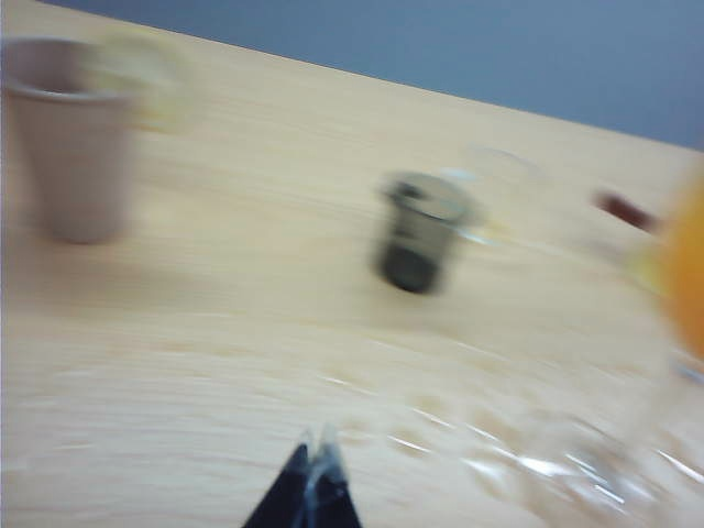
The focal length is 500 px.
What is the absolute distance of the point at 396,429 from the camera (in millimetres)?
247

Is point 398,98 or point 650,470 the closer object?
point 650,470

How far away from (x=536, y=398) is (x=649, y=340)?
0.443 feet

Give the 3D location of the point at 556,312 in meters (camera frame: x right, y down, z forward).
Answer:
(0.141, 0.034, 0.363)

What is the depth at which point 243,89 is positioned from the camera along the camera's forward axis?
533mm

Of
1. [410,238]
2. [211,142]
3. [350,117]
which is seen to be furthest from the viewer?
[350,117]

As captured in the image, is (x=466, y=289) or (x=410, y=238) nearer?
(x=410, y=238)

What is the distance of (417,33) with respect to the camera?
0.663m

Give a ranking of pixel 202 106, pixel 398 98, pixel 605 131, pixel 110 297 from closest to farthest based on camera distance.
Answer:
pixel 110 297
pixel 202 106
pixel 398 98
pixel 605 131

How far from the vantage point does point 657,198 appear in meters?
0.606

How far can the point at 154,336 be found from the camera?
0.253 m

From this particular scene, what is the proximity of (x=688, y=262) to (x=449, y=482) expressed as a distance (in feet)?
0.452

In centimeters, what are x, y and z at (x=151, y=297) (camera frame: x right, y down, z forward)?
(-11.4, 1.7, 27.3)

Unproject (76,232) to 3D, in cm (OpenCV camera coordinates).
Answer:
(-16.1, -1.9, 28.3)

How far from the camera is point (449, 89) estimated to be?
716 mm

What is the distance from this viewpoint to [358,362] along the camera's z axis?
0.275 meters

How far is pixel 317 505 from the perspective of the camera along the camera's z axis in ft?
0.261

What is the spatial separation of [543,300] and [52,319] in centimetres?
31.2

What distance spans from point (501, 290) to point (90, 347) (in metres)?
0.265

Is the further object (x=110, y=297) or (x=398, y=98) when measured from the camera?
(x=398, y=98)

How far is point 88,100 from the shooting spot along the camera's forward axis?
0.233 meters

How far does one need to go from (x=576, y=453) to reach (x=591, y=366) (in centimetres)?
7.8

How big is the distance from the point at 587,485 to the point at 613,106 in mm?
682
